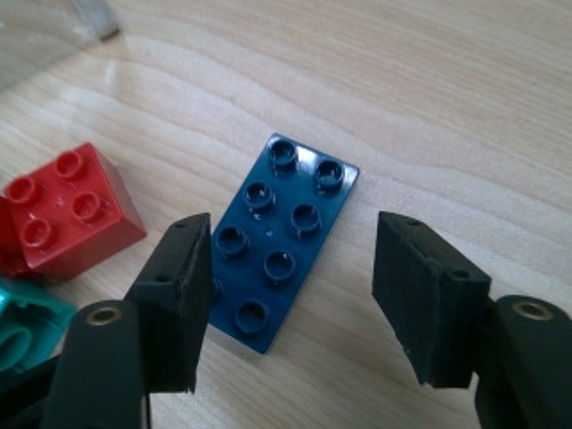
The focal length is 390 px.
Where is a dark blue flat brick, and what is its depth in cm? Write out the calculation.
Pixel: (283, 236)
Opposite edges: (221, 329), (314, 149)
Size in pixels = √((314 - 221)² + (329 - 149)²) = 203 px
Real size ≈ 6.3 cm
Depth = focal length × real size / size in pixels = 390 × 6.3 / 203 = 12.1 cm
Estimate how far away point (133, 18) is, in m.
0.17
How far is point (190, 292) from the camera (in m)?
0.07
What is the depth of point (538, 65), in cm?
13.8
